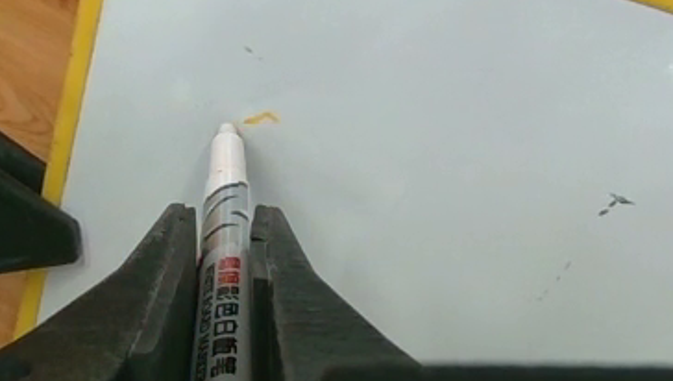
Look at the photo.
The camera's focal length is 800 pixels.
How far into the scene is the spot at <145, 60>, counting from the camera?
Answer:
Looks like 0.194 m.
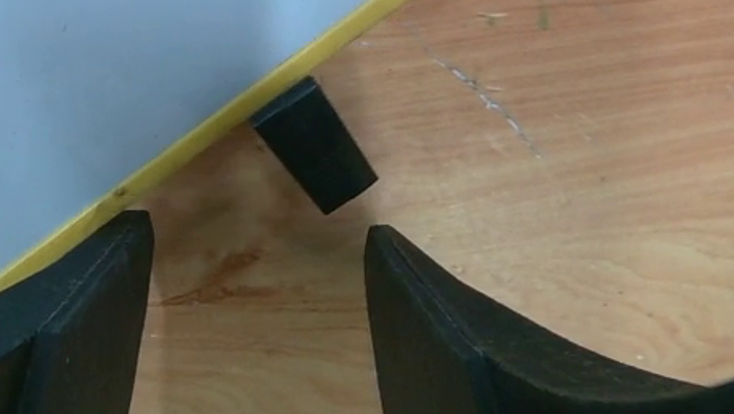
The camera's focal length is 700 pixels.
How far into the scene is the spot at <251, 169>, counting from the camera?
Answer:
Looks like 0.152 m.
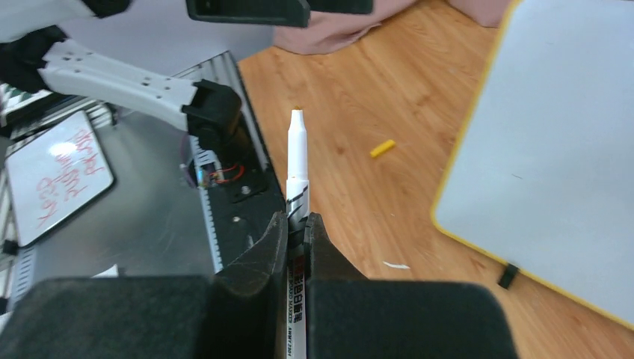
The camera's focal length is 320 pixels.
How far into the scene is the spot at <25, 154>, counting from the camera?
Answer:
Looks like 0.737 m.
